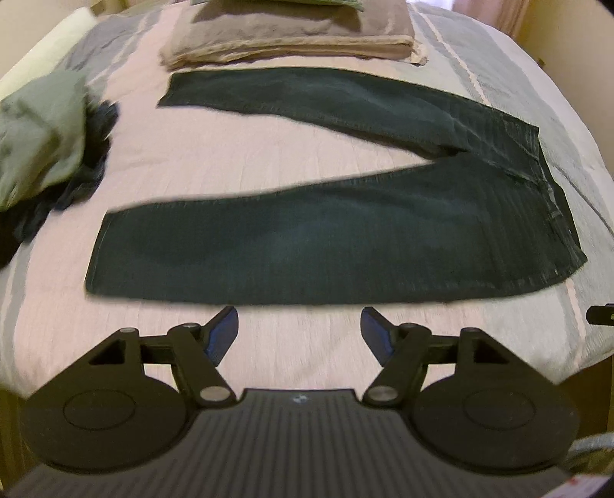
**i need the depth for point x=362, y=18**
0.594 metres

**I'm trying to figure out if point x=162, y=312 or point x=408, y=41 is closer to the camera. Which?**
point x=162, y=312

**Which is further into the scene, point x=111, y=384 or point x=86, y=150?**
point x=86, y=150

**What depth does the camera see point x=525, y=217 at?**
0.441 metres

